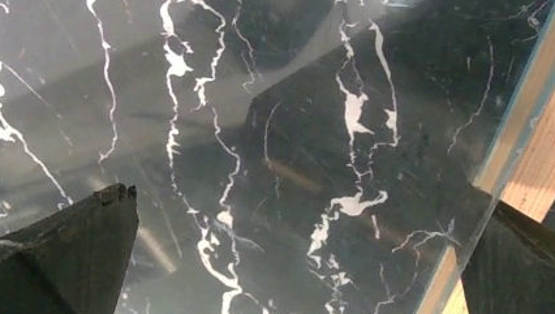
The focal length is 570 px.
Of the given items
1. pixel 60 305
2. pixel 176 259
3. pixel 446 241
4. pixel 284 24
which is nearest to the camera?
pixel 60 305

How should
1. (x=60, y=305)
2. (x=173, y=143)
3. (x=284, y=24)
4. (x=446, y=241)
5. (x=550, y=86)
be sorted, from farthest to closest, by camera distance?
1. (x=173, y=143)
2. (x=446, y=241)
3. (x=284, y=24)
4. (x=550, y=86)
5. (x=60, y=305)

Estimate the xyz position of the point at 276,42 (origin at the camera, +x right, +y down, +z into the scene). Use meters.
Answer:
(0.000, -0.037, 0.182)

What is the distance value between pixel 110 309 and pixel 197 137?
9.2 cm

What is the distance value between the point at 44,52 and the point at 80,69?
0.016 meters

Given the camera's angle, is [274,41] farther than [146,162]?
No

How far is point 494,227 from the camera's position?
11.3 cm

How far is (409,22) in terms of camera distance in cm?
16.2

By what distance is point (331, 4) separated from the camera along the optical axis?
0.551ft

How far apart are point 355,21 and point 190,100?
0.071 m

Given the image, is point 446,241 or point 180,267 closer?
point 446,241

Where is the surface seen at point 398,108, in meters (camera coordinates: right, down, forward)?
(0.039, -0.016, 0.179)

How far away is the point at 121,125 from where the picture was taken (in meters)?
0.229

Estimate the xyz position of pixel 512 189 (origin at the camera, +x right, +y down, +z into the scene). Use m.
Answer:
(0.075, 0.010, 0.176)

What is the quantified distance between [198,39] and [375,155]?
2.84 inches

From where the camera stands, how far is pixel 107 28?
204 mm

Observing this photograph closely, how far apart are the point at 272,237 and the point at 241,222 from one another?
14 mm

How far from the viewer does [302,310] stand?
25.3cm

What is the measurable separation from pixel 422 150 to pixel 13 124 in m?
0.176

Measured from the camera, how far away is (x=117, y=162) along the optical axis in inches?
9.52

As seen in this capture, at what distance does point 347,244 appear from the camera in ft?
0.723

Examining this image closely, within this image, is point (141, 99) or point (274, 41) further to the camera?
point (141, 99)

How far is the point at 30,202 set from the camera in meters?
0.280
